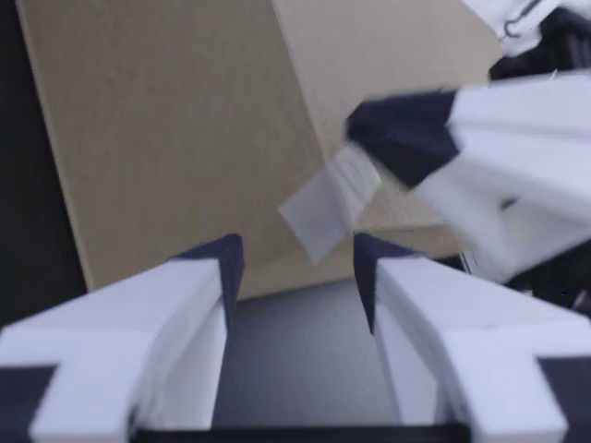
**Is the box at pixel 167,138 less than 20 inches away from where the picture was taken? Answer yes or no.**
Yes.

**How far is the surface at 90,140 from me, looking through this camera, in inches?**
9.0 inches from the camera.

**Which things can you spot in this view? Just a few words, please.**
Cardboard box, piece of tape, black-and-white gripper parts

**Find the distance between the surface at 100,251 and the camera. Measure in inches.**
Looks like 9.0 inches.

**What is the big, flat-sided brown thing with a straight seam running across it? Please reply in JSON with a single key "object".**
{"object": "cardboard box"}

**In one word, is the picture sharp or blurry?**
Blurry

